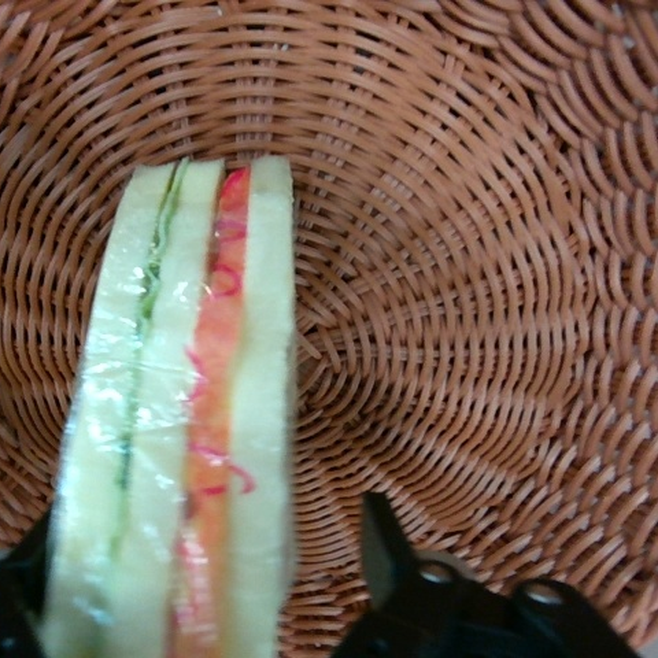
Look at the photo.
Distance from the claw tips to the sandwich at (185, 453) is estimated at 0.06 m.
